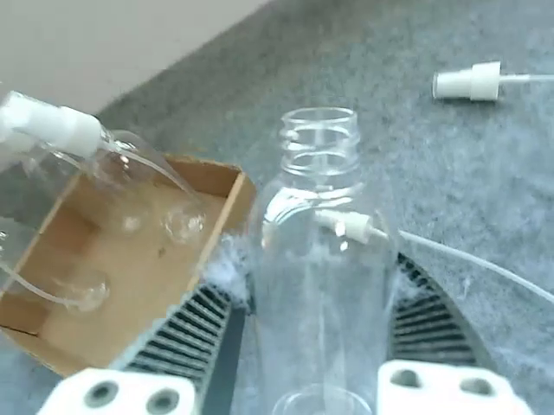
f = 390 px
* **nearer item, the spot at pixel (115,60) vs the spot at pixel (377,283):** the spot at pixel (377,283)
* **nearer item, the spot at pixel (494,101) vs the spot at pixel (1,113):** the spot at pixel (1,113)
* **nearer item, the spot at pixel (396,171) vs the spot at pixel (229,337):** the spot at pixel (229,337)
* **lens-to-spot at pixel (45,18) distance:** 0.346 m
